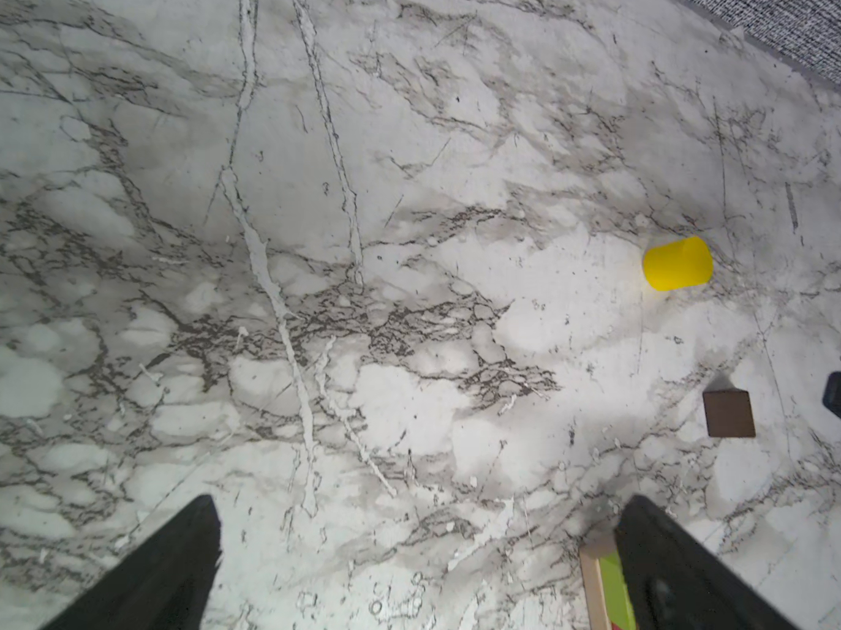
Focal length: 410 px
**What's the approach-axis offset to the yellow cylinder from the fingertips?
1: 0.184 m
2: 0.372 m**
1

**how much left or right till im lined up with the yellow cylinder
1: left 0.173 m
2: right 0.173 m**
2

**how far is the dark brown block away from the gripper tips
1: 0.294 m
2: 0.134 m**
1

